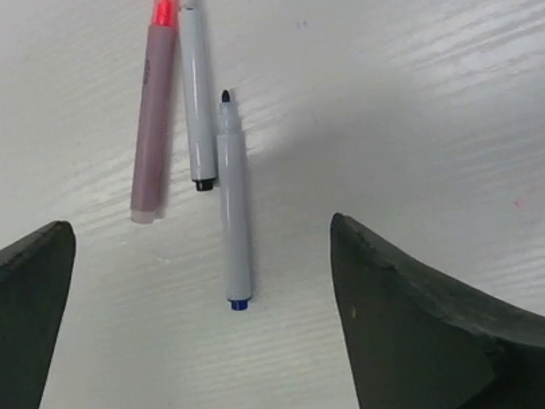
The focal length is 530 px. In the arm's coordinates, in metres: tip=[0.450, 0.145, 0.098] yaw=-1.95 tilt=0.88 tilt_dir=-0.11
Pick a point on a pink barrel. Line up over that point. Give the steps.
Pink barrel: at (150, 133)
Spot straight below the gripper: (257, 205)
Error right in the image ≈ -0.042 m
Error up in the image ≈ 0.029 m
Image right, in the arm's axes = (cos(yaw), sin(yaw)) = (cos(-1.95), sin(-1.95)) = (-0.370, -0.929)
Image up, in the arm's axes = (-sin(yaw), cos(yaw)) = (0.929, -0.370)
Move = error right × image right + error up × image up = -0.042 × (-0.370, -0.929) + 0.029 × (0.929, -0.370) = (0.042, 0.028) m
Goal = tip + move = (0.450, 0.145) + (0.042, 0.028) = (0.492, 0.173) m
Length of the move = √(0.042² + 0.028²) = 0.050 m
Already lined up (within 0.02 m)? 0.050 ≥ 0.02, so no
